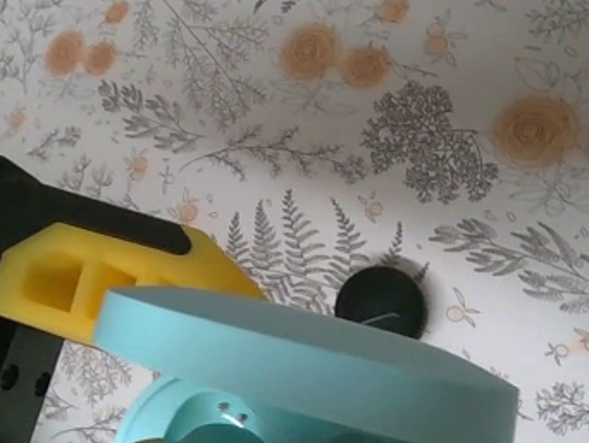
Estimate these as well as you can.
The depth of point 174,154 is 18.1 in.
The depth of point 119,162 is 18.8 in.
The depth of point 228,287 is 5.1 in.
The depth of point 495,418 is 3.2 in.
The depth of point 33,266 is 4.6 in.
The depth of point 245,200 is 16.9 in.
